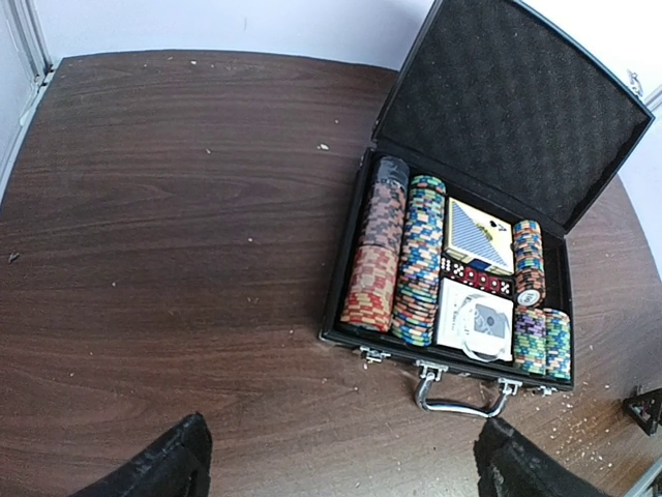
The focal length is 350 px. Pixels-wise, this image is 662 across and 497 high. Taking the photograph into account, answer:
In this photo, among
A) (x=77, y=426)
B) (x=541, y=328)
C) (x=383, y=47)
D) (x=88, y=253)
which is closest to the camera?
(x=77, y=426)

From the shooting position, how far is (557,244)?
0.396 meters

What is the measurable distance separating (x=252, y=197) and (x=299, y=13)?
0.271 metres

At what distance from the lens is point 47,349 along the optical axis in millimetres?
214

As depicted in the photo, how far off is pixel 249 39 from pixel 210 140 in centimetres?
18.6

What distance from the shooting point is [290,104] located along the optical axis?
38.9cm

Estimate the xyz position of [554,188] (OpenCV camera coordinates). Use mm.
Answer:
(268, -87, 372)

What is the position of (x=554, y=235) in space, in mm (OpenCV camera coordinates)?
(280, -30, 393)

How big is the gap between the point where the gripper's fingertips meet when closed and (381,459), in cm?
21.2

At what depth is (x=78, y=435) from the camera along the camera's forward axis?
0.198 metres

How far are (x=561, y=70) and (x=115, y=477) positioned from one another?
1.424 ft

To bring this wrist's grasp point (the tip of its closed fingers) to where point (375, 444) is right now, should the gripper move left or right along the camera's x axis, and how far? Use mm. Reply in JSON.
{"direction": "right", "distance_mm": 30}

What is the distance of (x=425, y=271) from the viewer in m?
0.302

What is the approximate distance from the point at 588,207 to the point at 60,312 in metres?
0.592

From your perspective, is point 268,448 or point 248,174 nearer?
point 268,448

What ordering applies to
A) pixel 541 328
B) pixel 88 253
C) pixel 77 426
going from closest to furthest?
pixel 77 426, pixel 88 253, pixel 541 328

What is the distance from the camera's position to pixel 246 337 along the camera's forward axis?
0.275m

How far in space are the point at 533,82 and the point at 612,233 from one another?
1.357 feet

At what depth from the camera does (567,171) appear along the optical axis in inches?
13.98

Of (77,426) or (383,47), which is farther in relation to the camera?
(383,47)

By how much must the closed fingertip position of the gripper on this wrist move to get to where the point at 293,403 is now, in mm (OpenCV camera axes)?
(-39, 64, 172)

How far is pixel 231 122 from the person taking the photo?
35.5cm

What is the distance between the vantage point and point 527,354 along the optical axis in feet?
1.012

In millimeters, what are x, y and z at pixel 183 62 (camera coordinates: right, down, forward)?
(-203, -255, 372)

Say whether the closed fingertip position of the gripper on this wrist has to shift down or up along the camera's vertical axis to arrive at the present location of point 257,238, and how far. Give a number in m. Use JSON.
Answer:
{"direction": "up", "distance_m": 0.071}

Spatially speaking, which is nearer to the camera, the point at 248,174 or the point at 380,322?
the point at 380,322

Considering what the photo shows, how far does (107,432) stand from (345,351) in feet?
0.705
